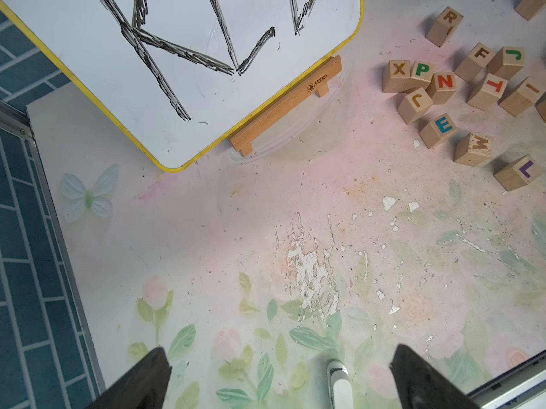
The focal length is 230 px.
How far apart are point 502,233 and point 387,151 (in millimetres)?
191

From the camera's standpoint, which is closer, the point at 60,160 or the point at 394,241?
the point at 394,241

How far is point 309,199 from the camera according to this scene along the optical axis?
0.350m

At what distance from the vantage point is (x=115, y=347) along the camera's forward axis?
1.089ft

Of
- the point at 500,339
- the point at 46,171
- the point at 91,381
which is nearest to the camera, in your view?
the point at 500,339

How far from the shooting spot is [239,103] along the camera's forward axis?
316 mm

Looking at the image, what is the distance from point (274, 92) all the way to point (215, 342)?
33.9 centimetres

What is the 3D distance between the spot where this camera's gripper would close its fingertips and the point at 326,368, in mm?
259

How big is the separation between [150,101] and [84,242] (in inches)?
10.20

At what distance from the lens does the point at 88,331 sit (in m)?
0.344

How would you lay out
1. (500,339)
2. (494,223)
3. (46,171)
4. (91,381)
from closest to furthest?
(500,339) < (494,223) < (91,381) < (46,171)

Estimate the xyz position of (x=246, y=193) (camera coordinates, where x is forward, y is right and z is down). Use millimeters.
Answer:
(363, -41, -15)

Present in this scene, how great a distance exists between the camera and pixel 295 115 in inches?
15.11

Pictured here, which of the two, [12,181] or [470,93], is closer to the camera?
[470,93]

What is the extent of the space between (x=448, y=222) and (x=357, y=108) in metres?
0.211

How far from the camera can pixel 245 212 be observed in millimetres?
357

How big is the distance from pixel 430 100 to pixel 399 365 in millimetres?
367

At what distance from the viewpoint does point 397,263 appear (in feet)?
1.033

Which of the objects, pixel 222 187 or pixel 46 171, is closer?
pixel 222 187

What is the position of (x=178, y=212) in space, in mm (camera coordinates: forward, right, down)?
(369, -150, 13)

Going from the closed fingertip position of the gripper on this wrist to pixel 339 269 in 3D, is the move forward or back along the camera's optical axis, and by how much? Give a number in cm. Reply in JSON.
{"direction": "forward", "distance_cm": 22.9}

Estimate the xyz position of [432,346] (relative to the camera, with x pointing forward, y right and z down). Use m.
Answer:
(0.286, 0.212, 0.176)

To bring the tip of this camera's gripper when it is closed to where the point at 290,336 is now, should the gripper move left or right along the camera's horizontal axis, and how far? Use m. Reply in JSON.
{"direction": "right", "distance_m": 0.022}

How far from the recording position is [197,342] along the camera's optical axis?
32.0 cm

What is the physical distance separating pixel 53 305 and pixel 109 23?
15.39 inches

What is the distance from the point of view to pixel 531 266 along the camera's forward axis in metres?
0.297

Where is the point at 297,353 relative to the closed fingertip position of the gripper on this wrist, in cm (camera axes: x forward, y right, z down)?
(21.0, 3.0, 13.5)
